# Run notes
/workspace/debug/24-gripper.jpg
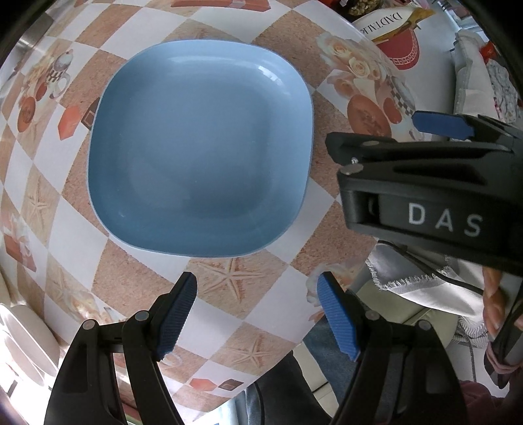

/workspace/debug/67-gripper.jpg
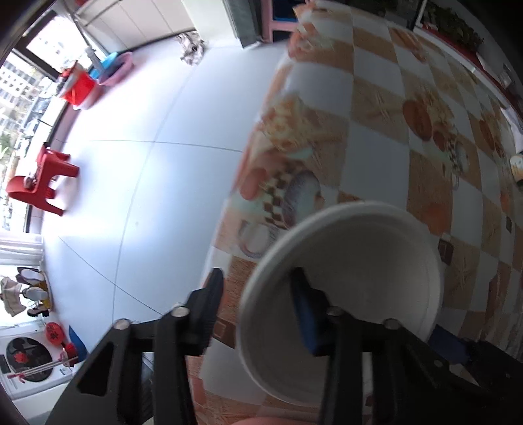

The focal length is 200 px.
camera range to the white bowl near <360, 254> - 5 inches
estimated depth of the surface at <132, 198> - 38 inches
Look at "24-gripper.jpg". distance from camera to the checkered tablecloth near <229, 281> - 8 inches
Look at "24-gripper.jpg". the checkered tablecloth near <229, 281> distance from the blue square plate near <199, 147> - 5 inches
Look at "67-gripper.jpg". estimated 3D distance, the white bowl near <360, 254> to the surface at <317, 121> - 5 inches
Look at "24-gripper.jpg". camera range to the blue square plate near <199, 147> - 6 inches
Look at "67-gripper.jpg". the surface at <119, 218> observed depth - 38 inches
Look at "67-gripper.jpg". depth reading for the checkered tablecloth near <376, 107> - 6 inches
